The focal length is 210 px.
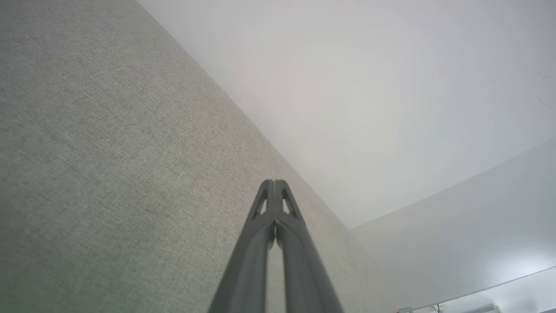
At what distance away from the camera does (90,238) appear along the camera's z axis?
0.138 m

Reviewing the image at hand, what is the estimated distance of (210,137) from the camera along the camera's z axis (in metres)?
0.294

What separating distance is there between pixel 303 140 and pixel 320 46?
266 mm

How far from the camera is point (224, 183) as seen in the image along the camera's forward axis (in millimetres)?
261

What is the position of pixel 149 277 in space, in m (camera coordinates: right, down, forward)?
(-0.095, 0.095, 0.153)

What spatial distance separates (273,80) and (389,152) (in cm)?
41.9

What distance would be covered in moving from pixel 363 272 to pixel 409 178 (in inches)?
14.92

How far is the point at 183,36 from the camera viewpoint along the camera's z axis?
537 millimetres

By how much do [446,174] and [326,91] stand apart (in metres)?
0.493

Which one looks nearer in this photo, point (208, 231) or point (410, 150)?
point (208, 231)

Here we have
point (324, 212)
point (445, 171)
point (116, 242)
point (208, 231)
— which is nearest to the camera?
point (116, 242)

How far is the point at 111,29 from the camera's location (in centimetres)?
26.3

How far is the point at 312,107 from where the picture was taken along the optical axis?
60.7 cm

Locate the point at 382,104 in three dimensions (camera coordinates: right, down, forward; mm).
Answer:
(290, -123, 585)

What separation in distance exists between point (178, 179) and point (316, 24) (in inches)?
18.78

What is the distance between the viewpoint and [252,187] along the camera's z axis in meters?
0.303

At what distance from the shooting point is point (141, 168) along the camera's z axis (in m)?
0.191

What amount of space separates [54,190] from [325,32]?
553 millimetres

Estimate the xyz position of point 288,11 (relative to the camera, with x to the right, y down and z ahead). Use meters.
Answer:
(0.024, -0.324, 0.497)

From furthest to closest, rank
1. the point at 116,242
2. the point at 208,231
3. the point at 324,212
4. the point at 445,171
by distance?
1. the point at 445,171
2. the point at 324,212
3. the point at 208,231
4. the point at 116,242

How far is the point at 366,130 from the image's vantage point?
0.629m

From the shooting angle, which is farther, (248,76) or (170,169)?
(248,76)

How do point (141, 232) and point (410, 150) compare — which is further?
point (410, 150)
